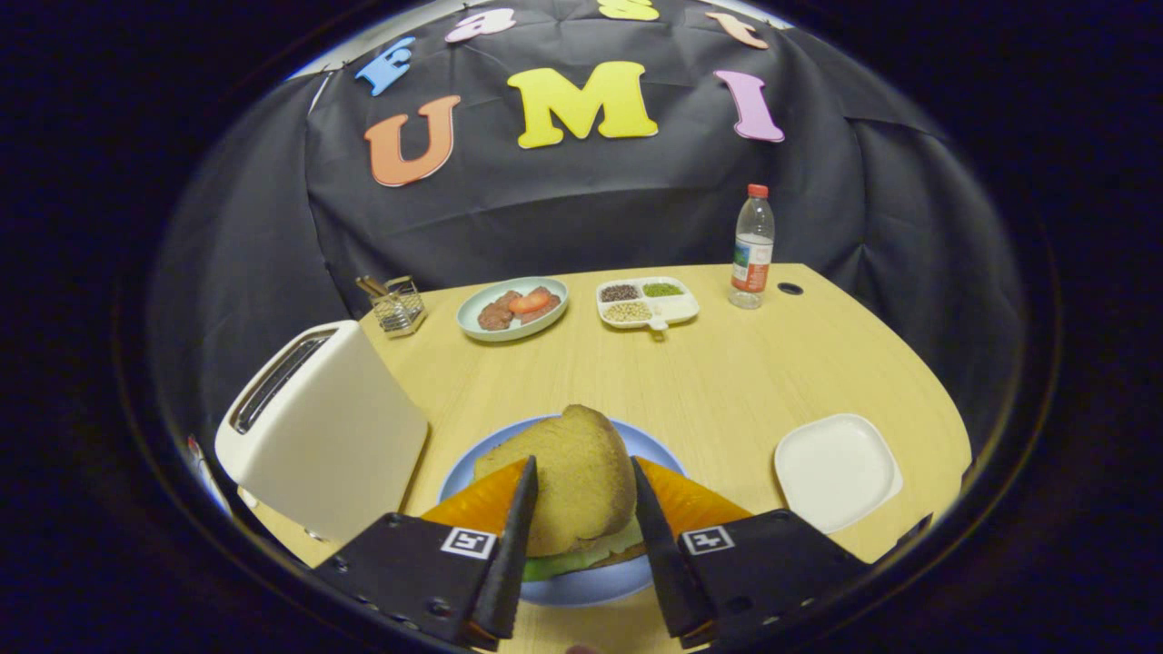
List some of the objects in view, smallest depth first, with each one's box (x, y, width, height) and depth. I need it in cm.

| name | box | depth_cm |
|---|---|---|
| clear plastic bottle | [729, 184, 45, 125] | 37.5 |
| white divided tray | [595, 276, 105, 55] | 44.0 |
| wire metal basket | [372, 275, 55, 63] | 46.6 |
| brown meat piece | [478, 291, 44, 40] | 48.2 |

